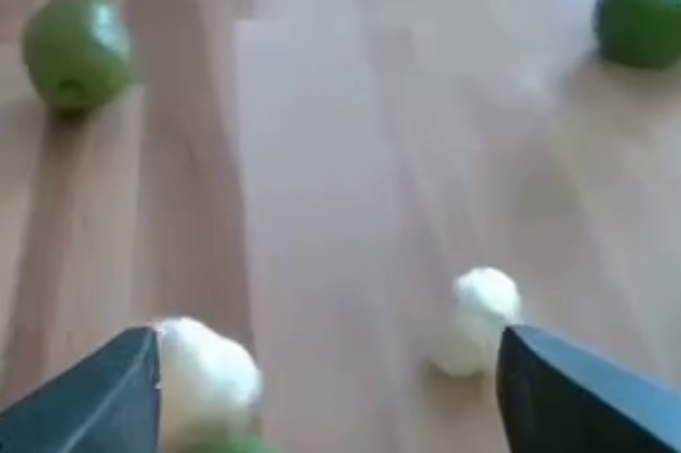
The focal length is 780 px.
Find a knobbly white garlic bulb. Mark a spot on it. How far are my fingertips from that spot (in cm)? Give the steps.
Where the fingertips would meet: at (346, 360), depth ≈ 10.9 cm
Knobbly white garlic bulb: at (486, 296), depth ≈ 24.0 cm
Ahead = object depth - fingertip depth = 24.0 - 10.9 = 13.1 cm
Right of the fingertips ≈ 5.6 cm
Down from the fingertips ≈ 0.3 cm
Total distance = sqrt(ahead^2 + right^2 + down^2) = sqrt(13.1^2 + 5.6^2 + 0.3^2) = 14.2 cm
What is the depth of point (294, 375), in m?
0.260
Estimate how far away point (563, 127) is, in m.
0.337
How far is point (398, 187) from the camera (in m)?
0.315
